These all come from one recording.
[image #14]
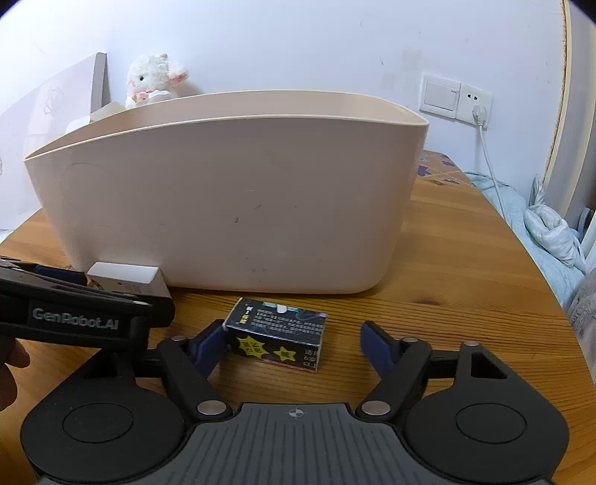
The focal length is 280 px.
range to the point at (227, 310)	7.1 inches
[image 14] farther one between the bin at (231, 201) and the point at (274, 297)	the point at (274, 297)
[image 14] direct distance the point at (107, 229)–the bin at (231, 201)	3.5 inches
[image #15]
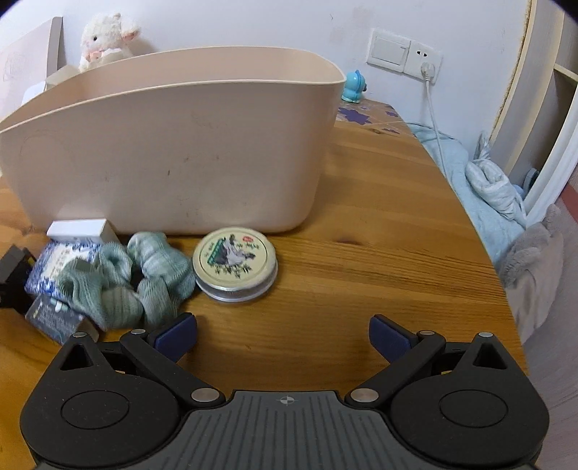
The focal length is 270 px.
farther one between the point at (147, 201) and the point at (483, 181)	the point at (483, 181)
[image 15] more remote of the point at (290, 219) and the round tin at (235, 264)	the point at (290, 219)
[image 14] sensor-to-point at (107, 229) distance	5.7 inches
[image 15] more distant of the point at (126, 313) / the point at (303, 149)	the point at (303, 149)
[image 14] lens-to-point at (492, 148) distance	19.4 inches
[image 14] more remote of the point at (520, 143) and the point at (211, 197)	the point at (520, 143)
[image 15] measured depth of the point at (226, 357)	5.6 inches
